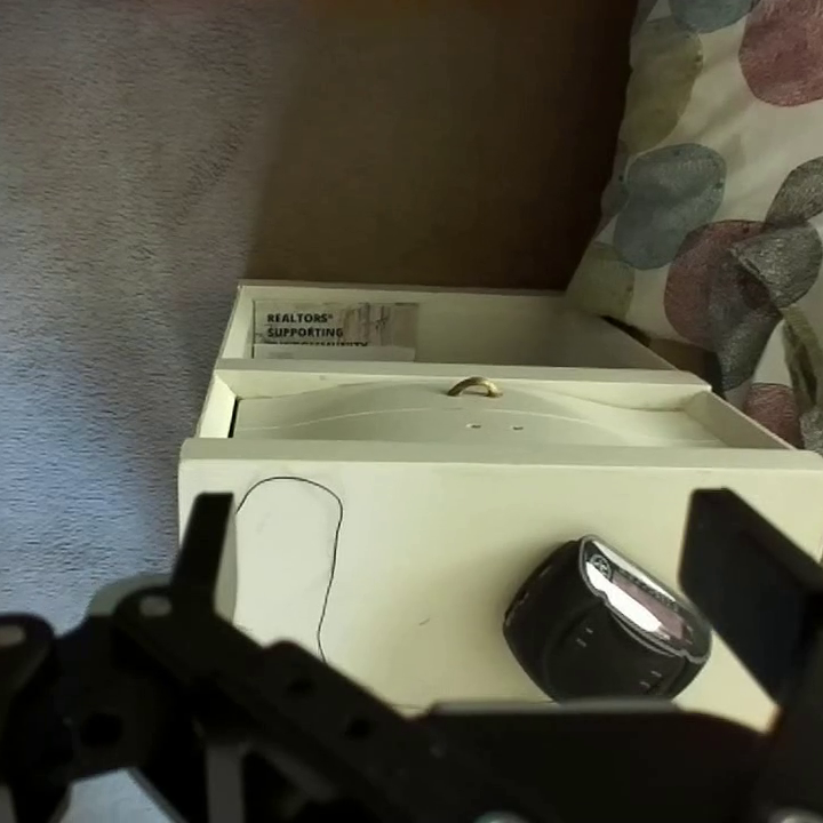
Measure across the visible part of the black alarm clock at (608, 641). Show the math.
Physical size ~ 12.4 cm
Opposite edges: (525, 582), (679, 692)
Size in the image = sqrt((679 - 525)**2 + (692 - 582)**2) = 189 px
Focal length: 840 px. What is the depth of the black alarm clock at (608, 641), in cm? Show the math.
Depth = focal length * physical size / size in the image = 840 * 12.4 / 189 = 55.1 cm
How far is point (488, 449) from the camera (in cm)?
59.0
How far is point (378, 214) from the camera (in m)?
1.18
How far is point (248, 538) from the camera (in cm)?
57.9
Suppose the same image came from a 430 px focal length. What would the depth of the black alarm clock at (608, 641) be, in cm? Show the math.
Depth = focal length * physical size / size in the image = 430 * 12.4 / 189 = 28.2 cm
